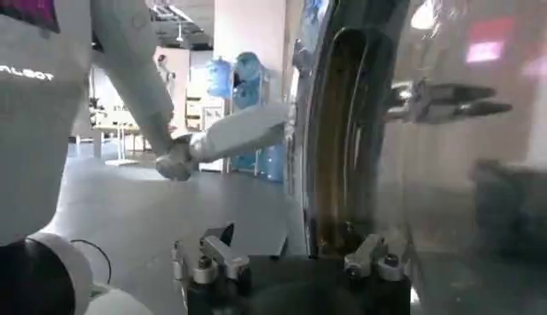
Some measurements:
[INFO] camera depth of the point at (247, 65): 2.77 metres
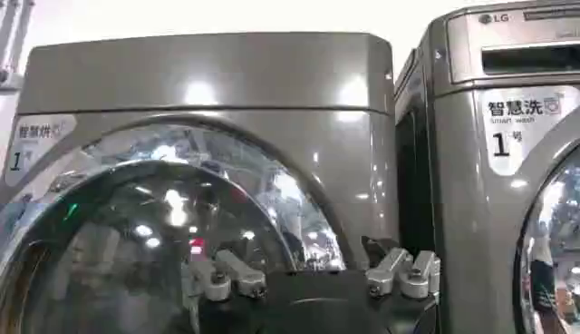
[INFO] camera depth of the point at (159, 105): 0.49 metres
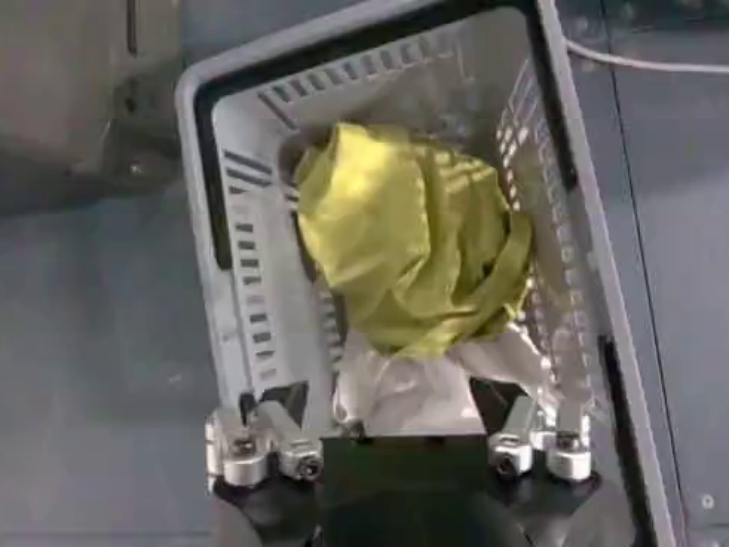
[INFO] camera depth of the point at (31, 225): 0.72 metres
